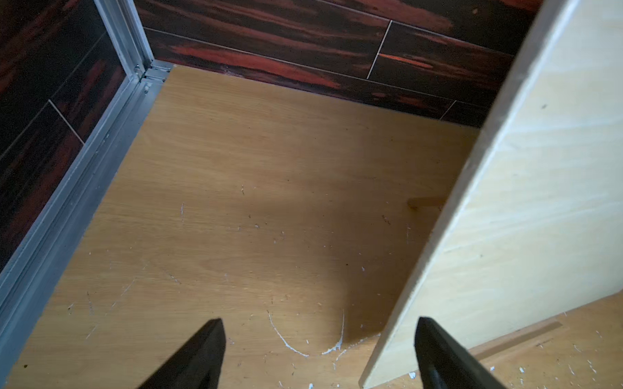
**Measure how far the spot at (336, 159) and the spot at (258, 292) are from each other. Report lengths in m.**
About 0.256 m.

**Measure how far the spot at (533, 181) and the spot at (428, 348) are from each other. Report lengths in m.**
About 0.084 m.

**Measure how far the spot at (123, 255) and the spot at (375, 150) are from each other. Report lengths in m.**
About 0.433 m.

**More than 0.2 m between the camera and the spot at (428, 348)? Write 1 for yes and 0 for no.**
0

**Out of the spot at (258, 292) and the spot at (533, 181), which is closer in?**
The spot at (533, 181) is nearer.

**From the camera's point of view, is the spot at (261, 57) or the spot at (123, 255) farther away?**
The spot at (261, 57) is further away.

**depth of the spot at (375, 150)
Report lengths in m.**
It's 0.468 m away.

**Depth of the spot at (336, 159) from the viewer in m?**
It's about 0.434 m away.

